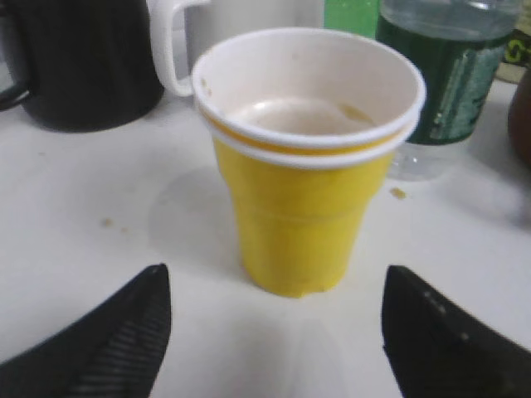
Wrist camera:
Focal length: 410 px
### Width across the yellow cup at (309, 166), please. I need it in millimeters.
60mm

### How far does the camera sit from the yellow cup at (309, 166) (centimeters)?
10.8cm

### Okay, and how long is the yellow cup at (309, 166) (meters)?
0.087m

